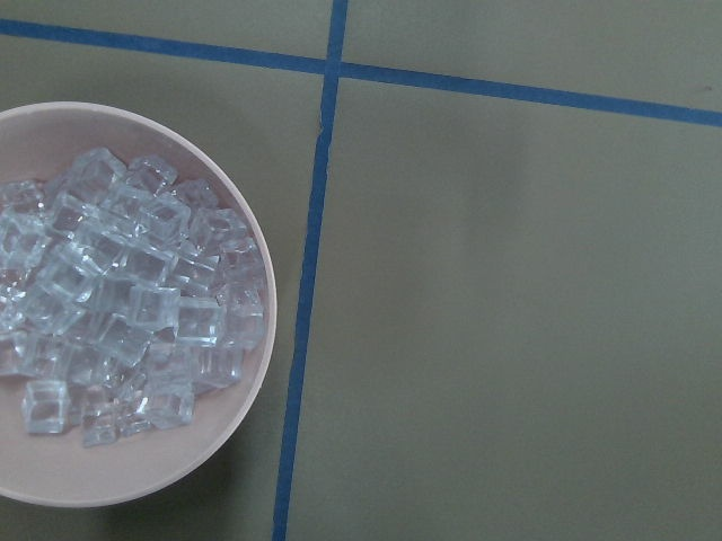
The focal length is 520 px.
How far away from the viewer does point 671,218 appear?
0.37m

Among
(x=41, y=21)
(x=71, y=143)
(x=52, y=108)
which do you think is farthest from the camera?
(x=41, y=21)

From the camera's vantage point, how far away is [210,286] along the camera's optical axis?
305 mm

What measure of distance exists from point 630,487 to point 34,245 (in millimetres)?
427

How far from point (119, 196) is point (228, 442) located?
18.1 cm

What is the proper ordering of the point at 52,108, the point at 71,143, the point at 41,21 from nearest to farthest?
the point at 52,108 < the point at 71,143 < the point at 41,21

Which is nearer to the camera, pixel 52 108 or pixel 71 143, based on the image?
pixel 52 108

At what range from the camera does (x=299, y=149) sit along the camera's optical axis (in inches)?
14.05

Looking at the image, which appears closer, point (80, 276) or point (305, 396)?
point (80, 276)

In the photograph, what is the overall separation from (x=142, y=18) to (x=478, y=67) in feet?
0.75

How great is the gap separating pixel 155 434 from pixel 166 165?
0.527 feet

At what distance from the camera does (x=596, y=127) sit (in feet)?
1.20

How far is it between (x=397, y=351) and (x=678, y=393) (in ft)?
0.68

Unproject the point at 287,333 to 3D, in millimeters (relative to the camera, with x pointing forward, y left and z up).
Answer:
(363, 52, -45)

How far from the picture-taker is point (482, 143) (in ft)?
1.19

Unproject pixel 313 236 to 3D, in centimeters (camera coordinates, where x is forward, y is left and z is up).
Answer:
(36.0, 3.4, 2.3)

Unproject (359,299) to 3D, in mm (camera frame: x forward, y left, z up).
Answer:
(363, 2, -21)

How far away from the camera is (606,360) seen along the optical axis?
0.37 metres

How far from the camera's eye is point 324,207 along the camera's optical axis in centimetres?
35.9

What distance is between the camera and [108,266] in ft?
0.98

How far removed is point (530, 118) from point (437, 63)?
7.5cm

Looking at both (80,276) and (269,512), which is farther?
(269,512)

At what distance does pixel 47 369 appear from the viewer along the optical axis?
309 millimetres
